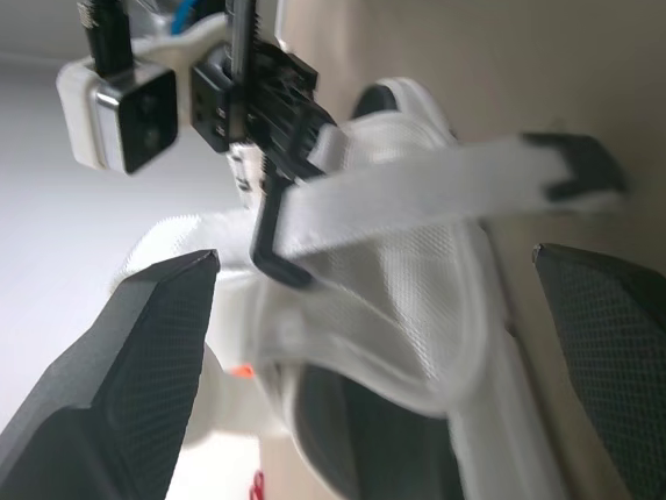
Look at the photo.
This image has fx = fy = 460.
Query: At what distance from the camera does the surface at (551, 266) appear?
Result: The camera is 9.3 cm from the surface at (551, 266).
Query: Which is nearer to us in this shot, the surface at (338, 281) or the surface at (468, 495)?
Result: Going with the surface at (468, 495).
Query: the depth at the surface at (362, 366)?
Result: Around 13.2 cm.
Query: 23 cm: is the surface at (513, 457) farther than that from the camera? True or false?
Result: false
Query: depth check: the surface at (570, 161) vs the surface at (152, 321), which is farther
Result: My answer is the surface at (570, 161).
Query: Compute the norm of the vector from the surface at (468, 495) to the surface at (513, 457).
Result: ~1.5 cm
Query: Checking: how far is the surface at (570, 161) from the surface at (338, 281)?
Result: roughly 7.2 cm
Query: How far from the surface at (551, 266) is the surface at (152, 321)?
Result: It comes to 7.6 cm.
